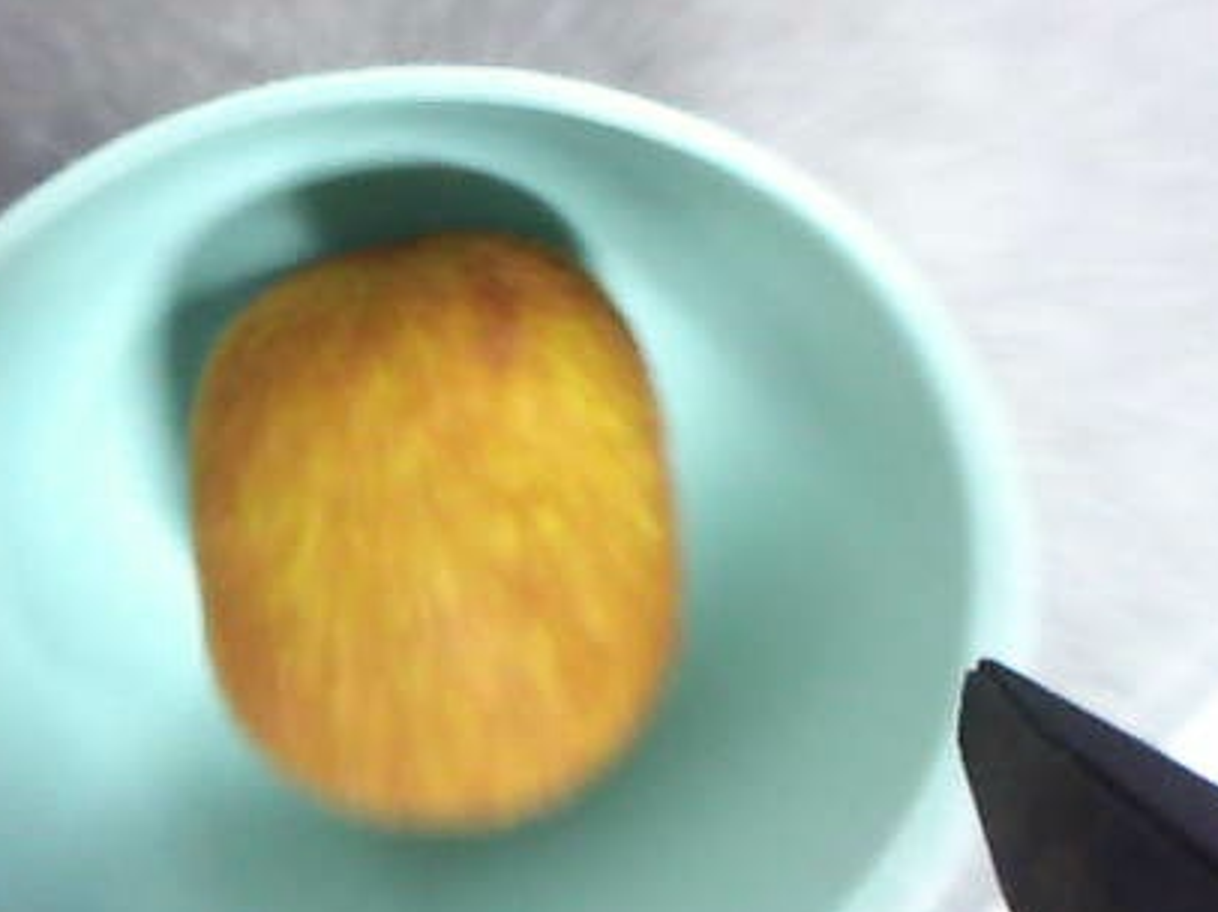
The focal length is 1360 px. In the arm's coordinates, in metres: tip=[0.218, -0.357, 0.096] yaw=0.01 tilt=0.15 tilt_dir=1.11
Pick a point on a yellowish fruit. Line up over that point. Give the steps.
Yellowish fruit: at (436, 529)
Where the gripper would land: (457, 601)
Gap right in the image ≈ -0.002 m
Gap up in the image ≈ 0.008 m
Image right, in the arm's axes = (cos(yaw), sin(yaw)) = (cos(0.01), sin(0.01)) = (1.000, 0.010)
Image up, in the arm's axes = (-sin(yaw), cos(yaw)) = (-0.010, 1.000)
Move = gap right × image right + gap up × image up = -0.002 × (1.000, 0.010) + 0.008 × (-0.010, 1.000) = (-0.002, 0.008) m
Target = tip + move = (0.218, -0.357) + (-0.002, 0.008) = (0.216, -0.349) m
Distance to move = √((-0.002)² + 0.008²) = 0.008 m
Lined up before the move (within 0.02 m)? 0.008 < 0.02, so yes
